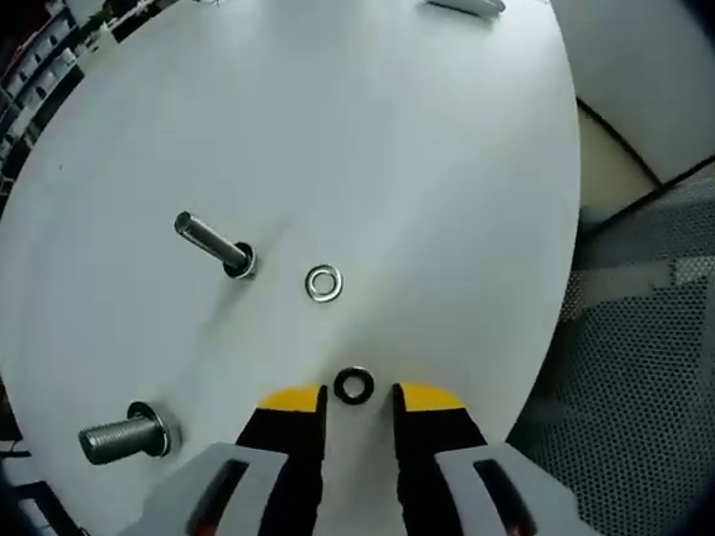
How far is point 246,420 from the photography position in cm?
12.1

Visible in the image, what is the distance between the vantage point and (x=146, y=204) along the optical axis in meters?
0.157

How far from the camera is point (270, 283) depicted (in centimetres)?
14.0

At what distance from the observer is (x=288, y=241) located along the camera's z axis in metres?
0.146

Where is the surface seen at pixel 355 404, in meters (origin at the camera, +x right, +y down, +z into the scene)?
(-0.001, 0.068, 0.122)

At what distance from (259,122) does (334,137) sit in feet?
0.207

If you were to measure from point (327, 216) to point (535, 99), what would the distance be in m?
0.243

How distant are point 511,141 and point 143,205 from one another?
0.291 meters

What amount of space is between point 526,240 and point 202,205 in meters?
0.211

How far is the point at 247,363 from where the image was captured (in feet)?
0.423

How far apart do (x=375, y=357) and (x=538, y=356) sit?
9.8 centimetres

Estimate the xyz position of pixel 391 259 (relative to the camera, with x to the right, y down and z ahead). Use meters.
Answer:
(0.018, -0.005, 0.143)

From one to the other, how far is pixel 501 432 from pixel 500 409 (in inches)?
0.60

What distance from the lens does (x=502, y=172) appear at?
0.517ft

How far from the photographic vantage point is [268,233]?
0.484ft

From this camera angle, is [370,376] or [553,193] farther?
[553,193]

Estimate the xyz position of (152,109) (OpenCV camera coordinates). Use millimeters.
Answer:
(-225, -174, 190)

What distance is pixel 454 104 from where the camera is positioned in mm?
176

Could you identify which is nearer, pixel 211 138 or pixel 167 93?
pixel 211 138

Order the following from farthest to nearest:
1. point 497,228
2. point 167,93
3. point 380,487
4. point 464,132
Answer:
point 167,93, point 464,132, point 497,228, point 380,487

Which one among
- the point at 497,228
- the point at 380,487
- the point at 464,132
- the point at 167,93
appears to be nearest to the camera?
the point at 380,487

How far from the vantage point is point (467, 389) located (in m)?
0.124

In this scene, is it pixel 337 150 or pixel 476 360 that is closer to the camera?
pixel 476 360
